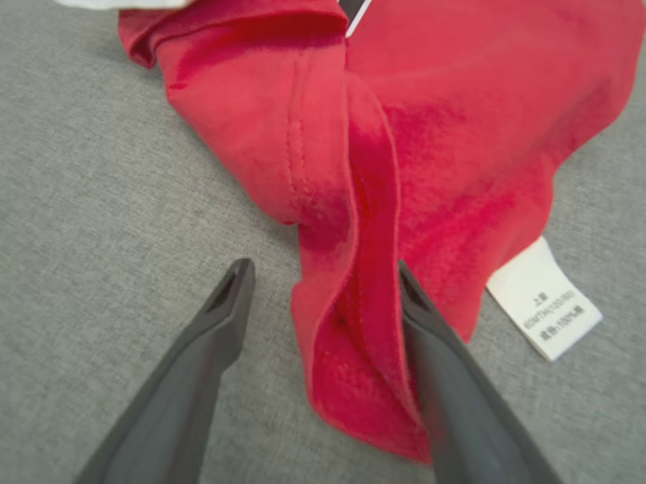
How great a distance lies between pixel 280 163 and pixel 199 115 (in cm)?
4.7

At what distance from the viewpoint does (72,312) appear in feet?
0.337

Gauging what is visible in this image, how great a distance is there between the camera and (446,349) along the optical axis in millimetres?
75

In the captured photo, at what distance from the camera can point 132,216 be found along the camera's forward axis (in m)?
0.116

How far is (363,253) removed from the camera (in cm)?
8.7

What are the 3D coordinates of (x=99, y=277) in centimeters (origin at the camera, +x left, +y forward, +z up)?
(7.5, 10.7, -1.2)

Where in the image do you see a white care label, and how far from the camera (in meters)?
[543,298], 0.108 meters

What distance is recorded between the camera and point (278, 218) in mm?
98

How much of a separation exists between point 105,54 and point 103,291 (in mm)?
127

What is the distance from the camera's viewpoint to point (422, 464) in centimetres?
8.9

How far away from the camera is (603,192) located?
0.430 feet

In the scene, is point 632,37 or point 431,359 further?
point 632,37

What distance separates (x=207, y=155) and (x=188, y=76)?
3.0 cm

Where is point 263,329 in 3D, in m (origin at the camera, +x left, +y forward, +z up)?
(0.018, 0.101, -0.027)

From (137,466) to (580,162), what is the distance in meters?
0.175

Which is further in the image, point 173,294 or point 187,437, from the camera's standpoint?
point 173,294

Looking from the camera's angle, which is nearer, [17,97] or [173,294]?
[173,294]

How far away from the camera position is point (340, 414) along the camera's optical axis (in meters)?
0.084
